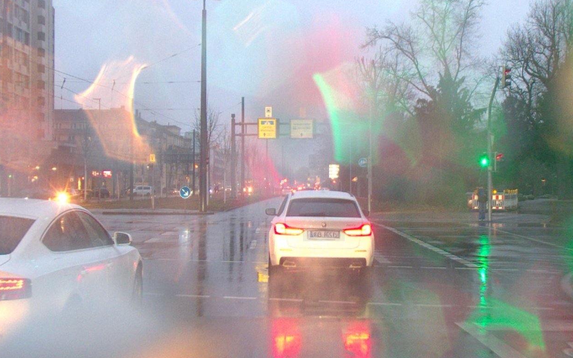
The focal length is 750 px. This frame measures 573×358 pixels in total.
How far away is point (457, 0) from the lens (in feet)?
42.0

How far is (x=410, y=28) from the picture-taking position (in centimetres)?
6817

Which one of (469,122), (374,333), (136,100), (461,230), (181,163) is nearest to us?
(374,333)

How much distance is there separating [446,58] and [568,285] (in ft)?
179

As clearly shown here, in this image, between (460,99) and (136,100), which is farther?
(460,99)

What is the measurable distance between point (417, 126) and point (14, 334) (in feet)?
173

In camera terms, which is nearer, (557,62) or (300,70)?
(557,62)

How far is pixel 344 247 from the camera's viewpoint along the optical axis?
39.6ft

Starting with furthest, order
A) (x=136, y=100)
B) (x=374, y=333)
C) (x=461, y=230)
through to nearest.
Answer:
1. (x=461, y=230)
2. (x=136, y=100)
3. (x=374, y=333)

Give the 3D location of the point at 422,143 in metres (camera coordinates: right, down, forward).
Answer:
(10.22, -2.51, 55.92)

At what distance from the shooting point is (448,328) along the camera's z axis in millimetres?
8716

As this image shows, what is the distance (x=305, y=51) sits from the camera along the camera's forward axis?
6473 centimetres

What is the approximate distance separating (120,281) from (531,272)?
7848 millimetres

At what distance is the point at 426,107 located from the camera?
2410 inches

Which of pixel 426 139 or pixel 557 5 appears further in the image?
pixel 426 139

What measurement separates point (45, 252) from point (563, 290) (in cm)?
937

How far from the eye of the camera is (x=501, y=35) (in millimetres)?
12675

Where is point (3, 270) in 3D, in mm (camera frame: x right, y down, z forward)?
(-1854, 571, 4997)

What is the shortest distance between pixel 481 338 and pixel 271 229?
4.90 metres

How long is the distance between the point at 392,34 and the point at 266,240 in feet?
189

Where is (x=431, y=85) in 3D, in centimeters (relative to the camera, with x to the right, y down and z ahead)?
(1315, -808, 6738)

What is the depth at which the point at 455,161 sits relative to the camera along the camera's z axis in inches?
2311

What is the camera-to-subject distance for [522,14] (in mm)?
12649
